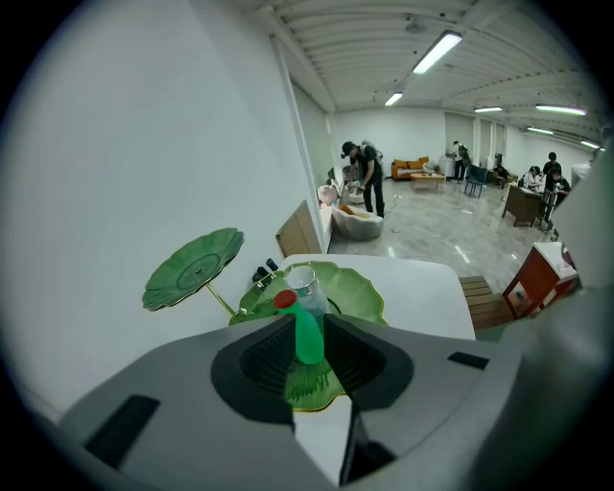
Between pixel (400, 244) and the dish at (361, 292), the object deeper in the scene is pixel (400, 244).
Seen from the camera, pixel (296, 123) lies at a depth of 114.0 cm.
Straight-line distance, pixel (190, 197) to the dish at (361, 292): 53.0 cm.
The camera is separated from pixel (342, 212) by 230.1 cm.
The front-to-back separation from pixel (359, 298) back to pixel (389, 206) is 283.0 cm.
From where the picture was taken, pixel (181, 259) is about 20.7 cm away.
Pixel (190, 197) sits 37.3 cm from the camera.
